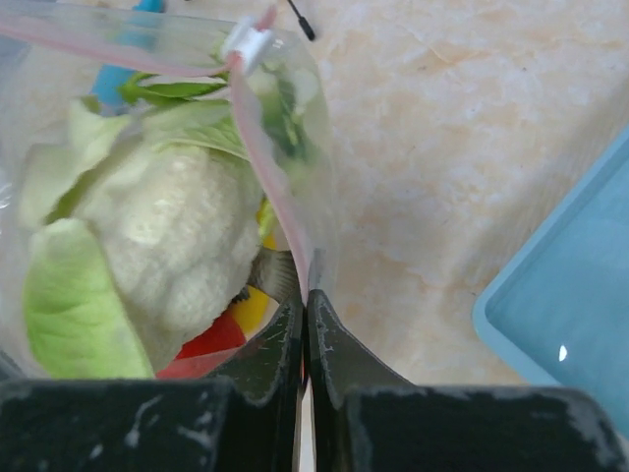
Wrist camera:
viewer distance to point column 542, row 68: 35.9 cm
distance from camera to point column 382, row 41: 41.7 cm
distance camera to the food near column 162, row 221: 14.0 cm
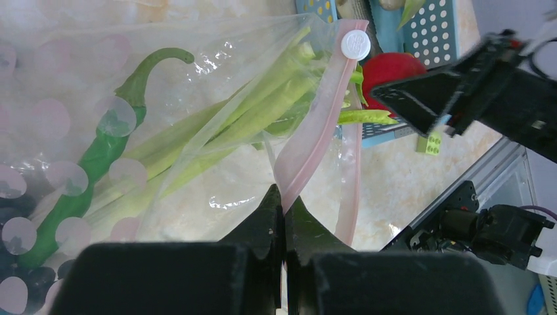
viewer distance to the green pod near column 98, row 157: 28.9 cm
distance from camera to the pink zipper near column 316, row 138: 12.9 cm
distance camera to point column 154, row 84: 30.5 cm
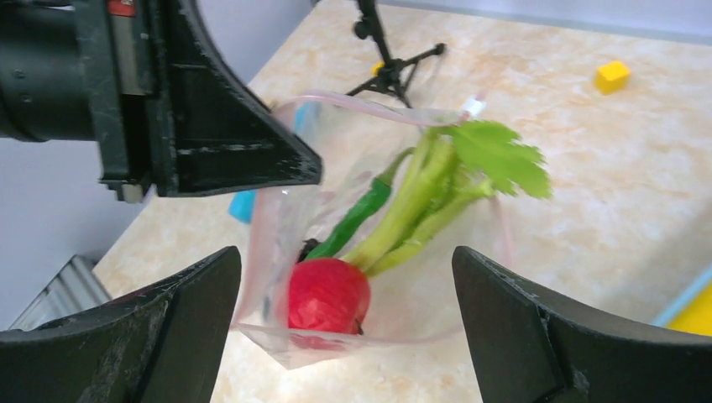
viewer distance to the yellow block near column 612, row 75: 42.9 cm
distance from camera to the red round fruit near column 327, row 295: 28.7 cm
distance camera to point column 95, row 83: 13.9 cm
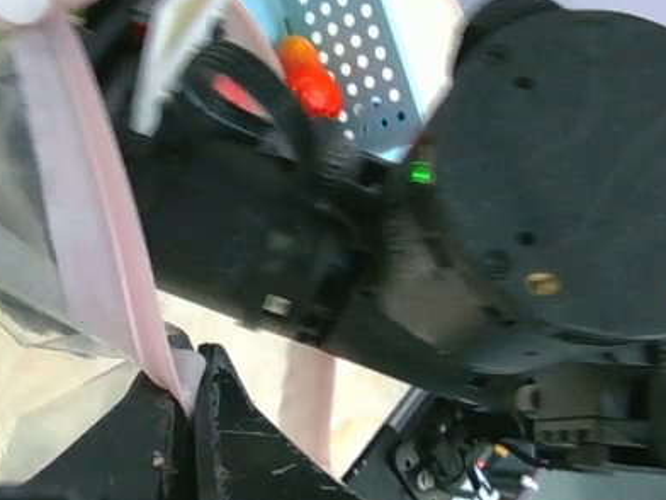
viewer distance to point column 459, row 193: 12.2 cm
distance from camera to point column 439, row 434: 59.1 cm
distance camera to point column 665, row 101: 13.2 cm
